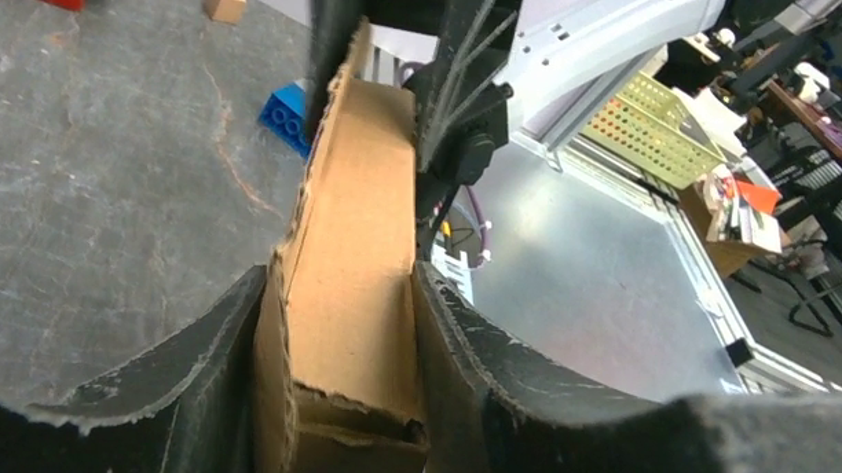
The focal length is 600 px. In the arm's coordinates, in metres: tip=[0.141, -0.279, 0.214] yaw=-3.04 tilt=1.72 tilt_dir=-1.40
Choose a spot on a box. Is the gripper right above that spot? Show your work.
Box: at (340, 444)
Where the gripper would land: (340, 276)
Gap right in the image ~ -0.005 m
Gap up in the image ~ -0.050 m
Image right, in the arm's axes = (cos(yaw), sin(yaw)) = (cos(-3.04), sin(-3.04)) = (-0.995, -0.101)
Image up, in the arm's axes = (-sin(yaw), cos(yaw)) = (0.101, -0.995)
Move = gap right * image right + gap up * image up = -0.005 * (-0.995, -0.101) + (-0.050) * (0.101, -0.995) = (0.000, 0.050) m
Target = tip + move = (0.141, -0.279) + (0.000, 0.050) = (0.141, -0.229) m
Length of the move = sqrt(0.000**2 + 0.050**2) = 0.050 m
Lined up (within 0.02 m)? 0.050 >= 0.02, so no
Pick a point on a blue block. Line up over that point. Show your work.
Blue block: at (284, 112)
Where the gripper would land: (340, 276)
Gap right in the image ~ 0.033 m, after correcting for the viewing angle (in raw pixels, the point is left of the landing spot)
Gap up in the image ~ 0.354 m
Image right, in the arm's axes = (cos(yaw), sin(yaw)) = (cos(-3.04), sin(-3.04)) = (-0.995, -0.101)
Image up, in the arm's axes = (-sin(yaw), cos(yaw)) = (0.101, -0.995)
Move = gap right * image right + gap up * image up = 0.033 * (-0.995, -0.101) + 0.354 * (0.101, -0.995) = (0.003, -0.356) m
Target = tip + move = (0.141, -0.279) + (0.003, -0.356) = (0.144, -0.635) m
Length of the move = sqrt(0.003**2 + (-0.356)**2) = 0.356 m
Lined up to begin with (within 0.02 m)? 0.356 >= 0.02, so no
